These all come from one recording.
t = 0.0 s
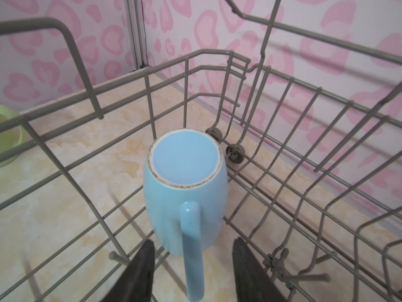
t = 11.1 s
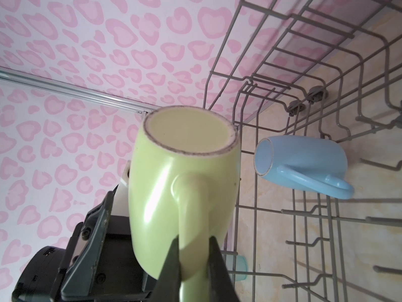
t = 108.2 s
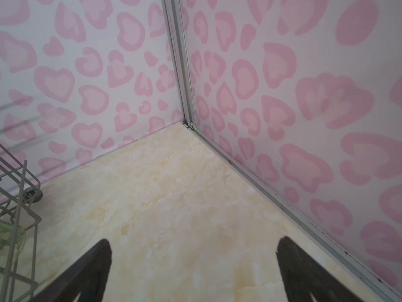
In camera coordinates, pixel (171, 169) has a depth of 39.4cm.
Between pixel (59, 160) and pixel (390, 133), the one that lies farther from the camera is pixel (59, 160).
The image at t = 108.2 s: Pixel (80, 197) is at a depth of 35.8cm.
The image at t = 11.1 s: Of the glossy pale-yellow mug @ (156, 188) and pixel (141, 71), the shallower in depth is the glossy pale-yellow mug @ (156, 188).
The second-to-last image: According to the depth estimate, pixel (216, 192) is 8.9cm from the camera.
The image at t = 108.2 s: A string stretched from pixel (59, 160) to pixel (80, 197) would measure 15.6cm.
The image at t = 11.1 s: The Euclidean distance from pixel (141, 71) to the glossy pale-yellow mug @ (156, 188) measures 53.3cm.
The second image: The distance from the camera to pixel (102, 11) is 36.9cm.
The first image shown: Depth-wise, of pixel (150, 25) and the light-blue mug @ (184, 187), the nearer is the light-blue mug @ (184, 187).
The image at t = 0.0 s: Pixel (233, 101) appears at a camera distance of 26.6cm.
